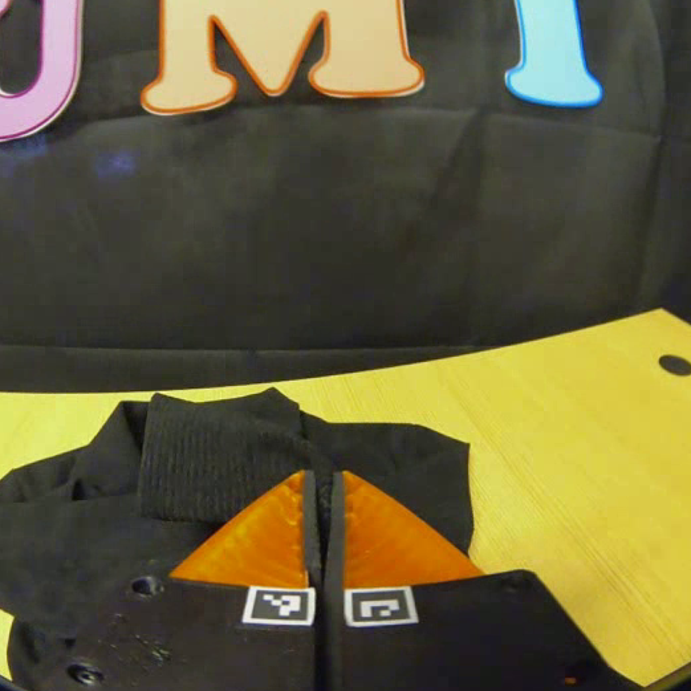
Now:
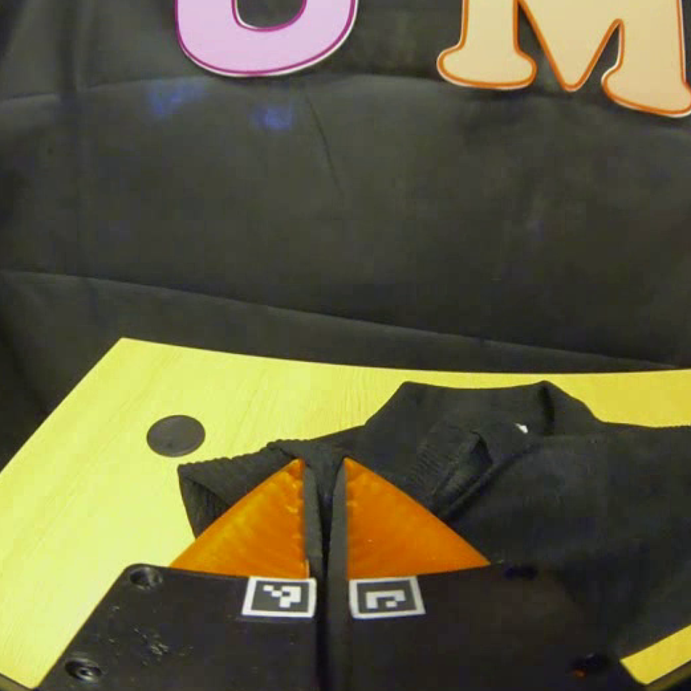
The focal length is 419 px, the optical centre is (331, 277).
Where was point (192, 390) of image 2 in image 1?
out of view
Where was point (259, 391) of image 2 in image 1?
[26, 421]
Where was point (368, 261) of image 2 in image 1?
[122, 293]
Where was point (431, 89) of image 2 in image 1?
[150, 123]
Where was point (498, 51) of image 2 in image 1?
[196, 74]
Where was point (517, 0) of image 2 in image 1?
[212, 20]
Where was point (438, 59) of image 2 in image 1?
[142, 95]
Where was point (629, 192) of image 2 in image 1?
[365, 181]
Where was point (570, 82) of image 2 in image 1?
[274, 88]
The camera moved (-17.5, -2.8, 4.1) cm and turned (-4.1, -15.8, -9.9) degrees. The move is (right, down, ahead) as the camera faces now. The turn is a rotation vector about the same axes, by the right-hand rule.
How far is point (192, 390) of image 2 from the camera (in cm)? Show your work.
In image 1: out of view, so can't triangulate
Estimated depth ≈ 36.9 cm
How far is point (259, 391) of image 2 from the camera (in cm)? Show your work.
In image 1: (26, 421)
Lens distortion: too large to triangulate
Estimated depth ≈ 37.5 cm
